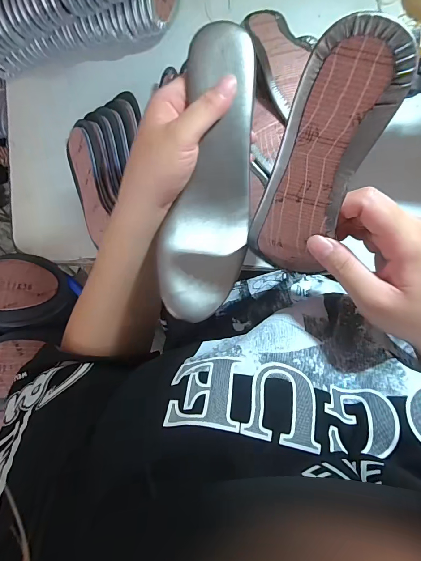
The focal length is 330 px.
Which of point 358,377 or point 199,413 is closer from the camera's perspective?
point 199,413

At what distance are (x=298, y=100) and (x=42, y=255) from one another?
0.46 m

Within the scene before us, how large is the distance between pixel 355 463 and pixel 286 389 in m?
0.06

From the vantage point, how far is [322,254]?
0.774 ft

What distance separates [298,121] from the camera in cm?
18.9

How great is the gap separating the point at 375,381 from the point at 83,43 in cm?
50.3

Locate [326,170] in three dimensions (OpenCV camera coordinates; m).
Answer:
(0.072, -0.069, 0.205)

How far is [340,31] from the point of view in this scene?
0.503ft

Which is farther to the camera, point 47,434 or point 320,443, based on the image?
point 47,434

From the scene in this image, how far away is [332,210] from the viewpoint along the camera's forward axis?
22.1cm

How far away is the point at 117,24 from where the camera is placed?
0.40 metres

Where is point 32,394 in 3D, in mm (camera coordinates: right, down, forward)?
(-172, 111, 317)

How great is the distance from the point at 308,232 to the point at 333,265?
0.03 metres

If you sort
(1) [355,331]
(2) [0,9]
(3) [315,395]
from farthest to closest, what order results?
1. (2) [0,9]
2. (1) [355,331]
3. (3) [315,395]

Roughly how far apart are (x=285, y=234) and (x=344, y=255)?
1.76 inches

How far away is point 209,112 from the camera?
0.806 feet

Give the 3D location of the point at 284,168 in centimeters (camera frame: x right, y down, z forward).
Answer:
(4.8, -7.3, 21.2)

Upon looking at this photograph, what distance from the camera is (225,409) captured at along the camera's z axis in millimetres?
213

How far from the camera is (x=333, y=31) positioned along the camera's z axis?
15.5cm

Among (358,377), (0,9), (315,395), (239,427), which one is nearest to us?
(239,427)

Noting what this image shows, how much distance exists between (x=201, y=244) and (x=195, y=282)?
0.03 metres

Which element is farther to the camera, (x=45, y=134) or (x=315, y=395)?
(x=45, y=134)

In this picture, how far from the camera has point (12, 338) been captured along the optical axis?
0.48 meters
